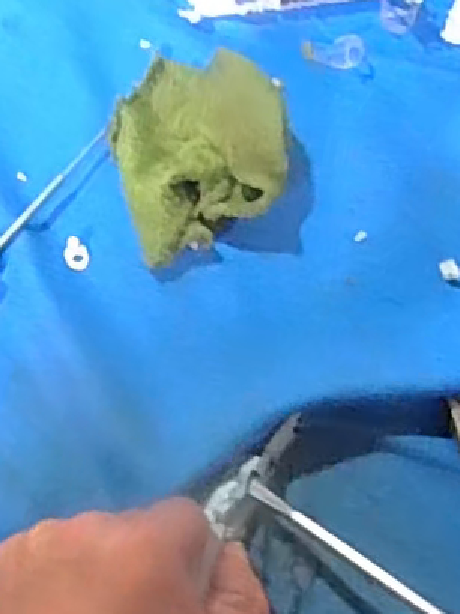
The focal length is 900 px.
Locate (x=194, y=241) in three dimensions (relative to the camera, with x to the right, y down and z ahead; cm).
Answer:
(-1.8, -3.3, 44.6)

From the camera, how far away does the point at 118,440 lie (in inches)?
15.57

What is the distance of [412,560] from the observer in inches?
15.43

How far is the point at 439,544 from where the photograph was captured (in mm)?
393

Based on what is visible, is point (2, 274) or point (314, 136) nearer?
point (2, 274)

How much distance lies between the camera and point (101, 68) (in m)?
0.50

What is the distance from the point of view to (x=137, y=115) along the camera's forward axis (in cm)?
48.0

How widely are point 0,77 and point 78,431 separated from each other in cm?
21.3

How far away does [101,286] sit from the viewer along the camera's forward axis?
1.445 ft

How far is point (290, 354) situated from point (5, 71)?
0.23 m

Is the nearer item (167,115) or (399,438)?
(399,438)

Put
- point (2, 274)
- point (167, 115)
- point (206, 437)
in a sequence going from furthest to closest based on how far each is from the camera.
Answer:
point (167, 115), point (2, 274), point (206, 437)

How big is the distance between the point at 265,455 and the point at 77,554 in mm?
100

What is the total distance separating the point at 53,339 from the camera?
42.3cm

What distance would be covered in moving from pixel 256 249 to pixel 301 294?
0.106 ft

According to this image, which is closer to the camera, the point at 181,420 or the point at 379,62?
the point at 181,420

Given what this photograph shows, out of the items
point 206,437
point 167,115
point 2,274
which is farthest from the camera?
point 167,115

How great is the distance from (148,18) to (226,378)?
0.23m

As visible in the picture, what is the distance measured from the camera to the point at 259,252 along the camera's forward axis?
1.489ft

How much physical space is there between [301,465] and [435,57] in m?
0.26

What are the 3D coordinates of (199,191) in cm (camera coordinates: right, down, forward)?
(-1.5, -5.7, 44.7)

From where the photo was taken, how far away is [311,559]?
0.38 m

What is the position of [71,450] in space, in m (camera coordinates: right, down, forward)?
(-0.070, 0.063, 0.395)
